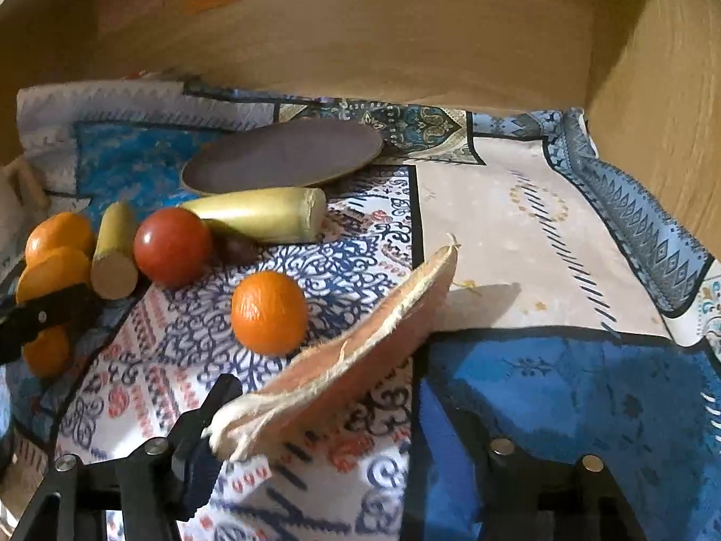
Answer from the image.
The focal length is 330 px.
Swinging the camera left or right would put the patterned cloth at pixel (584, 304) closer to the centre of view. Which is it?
Right
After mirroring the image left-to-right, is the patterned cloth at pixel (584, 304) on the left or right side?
Left
